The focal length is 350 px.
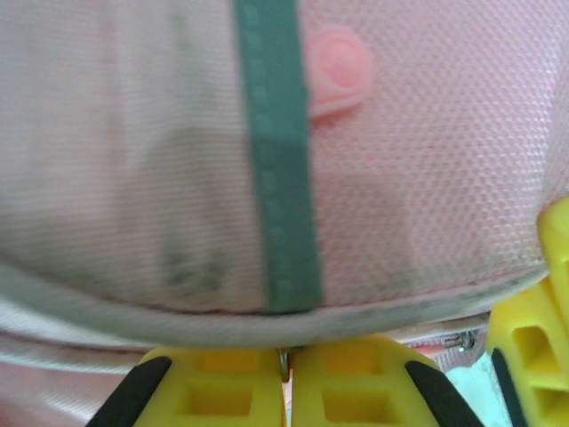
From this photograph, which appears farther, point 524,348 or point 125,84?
point 524,348

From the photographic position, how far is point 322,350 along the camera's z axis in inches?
2.63

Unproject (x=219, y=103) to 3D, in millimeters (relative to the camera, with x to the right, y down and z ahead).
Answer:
(-12, -20, 63)

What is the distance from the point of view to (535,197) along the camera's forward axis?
73 mm

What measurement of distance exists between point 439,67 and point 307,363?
6.3cm

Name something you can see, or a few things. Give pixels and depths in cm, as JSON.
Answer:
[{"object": "bag", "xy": [418, 178], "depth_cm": 6.9}]

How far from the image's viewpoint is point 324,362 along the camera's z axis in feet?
0.21

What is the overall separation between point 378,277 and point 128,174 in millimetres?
49

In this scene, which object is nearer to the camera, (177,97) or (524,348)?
(177,97)

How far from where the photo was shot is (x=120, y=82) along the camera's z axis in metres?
0.06

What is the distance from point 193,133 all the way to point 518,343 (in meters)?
0.09

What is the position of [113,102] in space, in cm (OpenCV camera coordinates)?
(-3.0, -1.9, 6.1)

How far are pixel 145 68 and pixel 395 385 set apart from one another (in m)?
0.07

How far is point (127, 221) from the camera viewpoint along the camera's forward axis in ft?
0.20

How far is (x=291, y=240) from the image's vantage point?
6.3cm

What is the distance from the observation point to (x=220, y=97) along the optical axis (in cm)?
6.3

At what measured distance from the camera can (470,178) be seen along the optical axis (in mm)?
70
